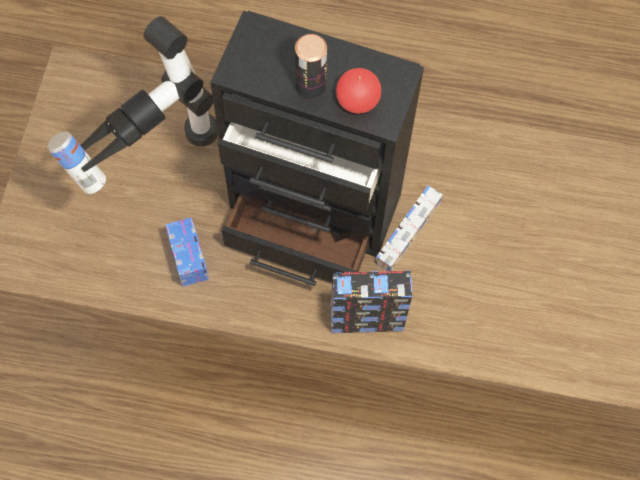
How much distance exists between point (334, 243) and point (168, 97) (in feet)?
1.626

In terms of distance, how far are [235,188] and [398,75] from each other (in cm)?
50.8

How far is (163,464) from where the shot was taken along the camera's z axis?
3091mm

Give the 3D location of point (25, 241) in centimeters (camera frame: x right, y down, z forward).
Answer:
(-64.5, 0.3, 243.9)

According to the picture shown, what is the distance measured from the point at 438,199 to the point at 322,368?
92.7cm

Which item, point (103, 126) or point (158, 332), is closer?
point (103, 126)

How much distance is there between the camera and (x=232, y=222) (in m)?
2.374

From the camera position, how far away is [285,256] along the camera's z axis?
2347 mm

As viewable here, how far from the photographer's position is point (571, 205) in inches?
97.84

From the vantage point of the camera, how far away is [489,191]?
8.191 feet

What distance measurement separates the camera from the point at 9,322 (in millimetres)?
3246

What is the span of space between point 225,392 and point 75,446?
1.449 feet

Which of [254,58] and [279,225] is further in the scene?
[279,225]

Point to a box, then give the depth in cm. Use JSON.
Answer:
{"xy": [187, 252], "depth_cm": 235.7}

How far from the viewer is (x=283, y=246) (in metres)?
2.329

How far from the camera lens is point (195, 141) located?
250.9 cm

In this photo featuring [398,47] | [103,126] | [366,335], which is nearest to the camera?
[103,126]

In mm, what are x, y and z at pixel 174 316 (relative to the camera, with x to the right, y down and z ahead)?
(-311, 163, 2376)
